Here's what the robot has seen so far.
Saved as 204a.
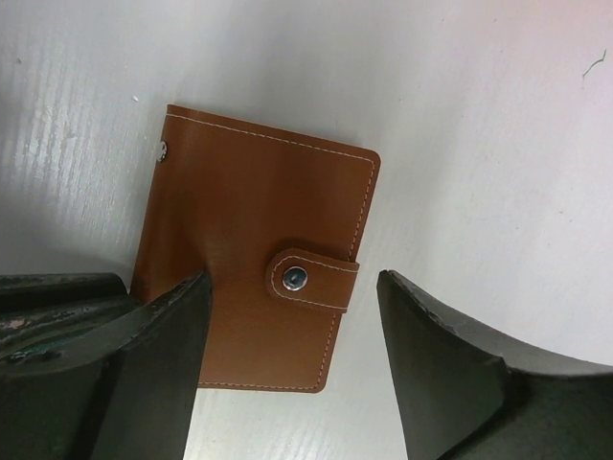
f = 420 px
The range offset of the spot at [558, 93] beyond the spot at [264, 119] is 4.1 cm.
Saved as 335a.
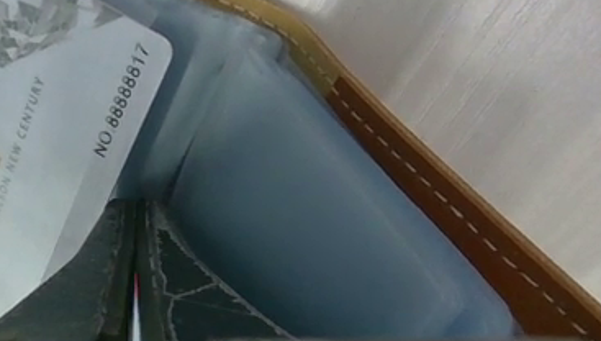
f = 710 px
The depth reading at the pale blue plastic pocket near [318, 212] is 12.8 cm.
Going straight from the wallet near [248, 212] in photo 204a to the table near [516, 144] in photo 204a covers 13.2 cm.
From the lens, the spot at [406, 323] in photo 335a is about 12.5 cm away.
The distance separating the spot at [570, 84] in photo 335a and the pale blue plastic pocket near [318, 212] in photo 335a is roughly 4.7 cm.
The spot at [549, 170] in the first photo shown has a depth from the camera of 20.5 cm.
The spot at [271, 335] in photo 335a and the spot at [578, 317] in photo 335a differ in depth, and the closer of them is the spot at [271, 335] in photo 335a.
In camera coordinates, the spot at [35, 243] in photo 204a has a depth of 13.9 cm.
